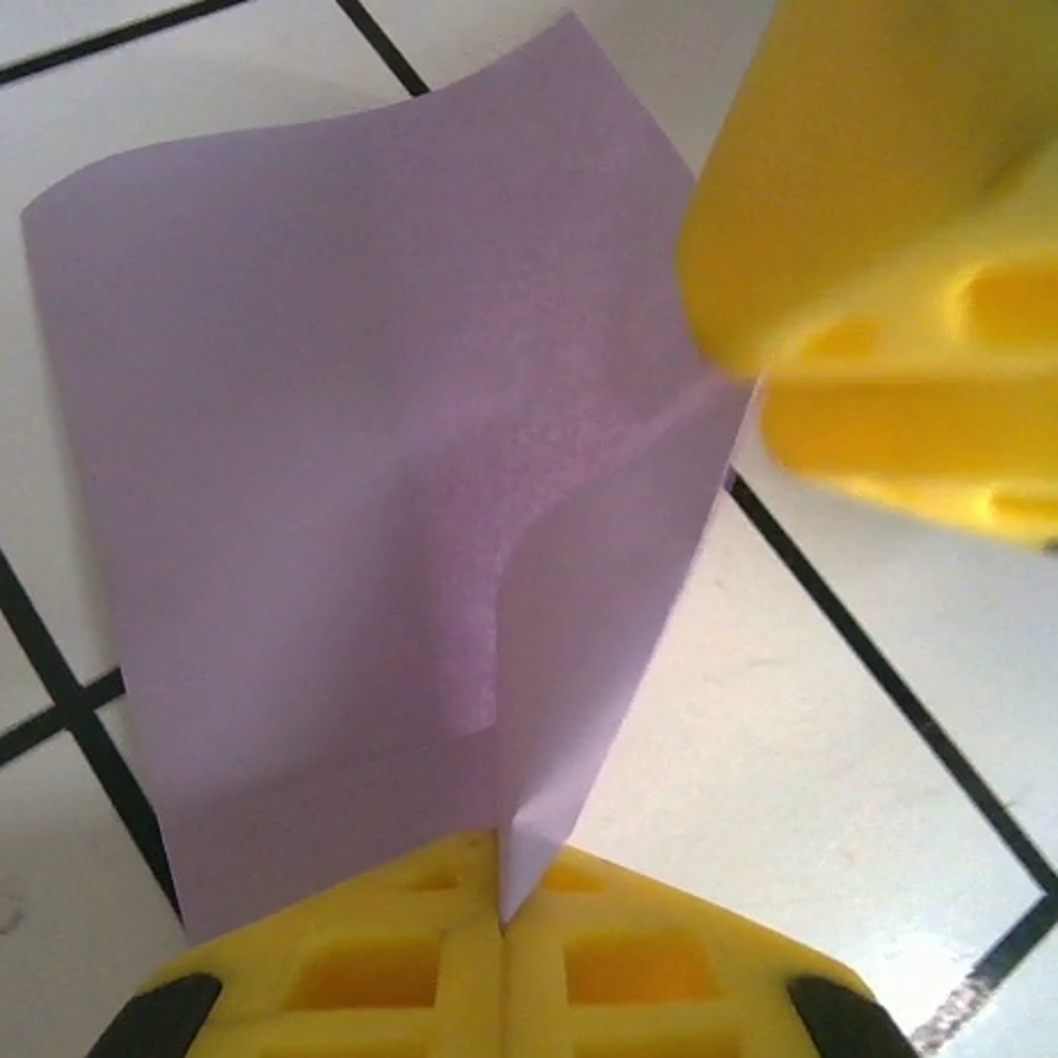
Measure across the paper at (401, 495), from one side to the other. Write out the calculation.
Physical size ≈ 10.0 cm
Edge pixels: (101, 561), (739, 423)
Size in pixels = √((739 - 101)² + (561 - 423)²) = 653 px
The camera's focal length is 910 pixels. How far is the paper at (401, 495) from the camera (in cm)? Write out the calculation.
Depth = focal length × physical size / size in pixels = 910 × 10.0 / 653 = 13.9 cm
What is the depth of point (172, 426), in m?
0.13
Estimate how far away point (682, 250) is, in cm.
8.0
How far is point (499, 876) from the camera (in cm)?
7.9
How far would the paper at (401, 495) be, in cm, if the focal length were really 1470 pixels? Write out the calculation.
Depth = focal length × physical size / size in pixels = 1470 × 10.0 / 653 = 22.5 cm
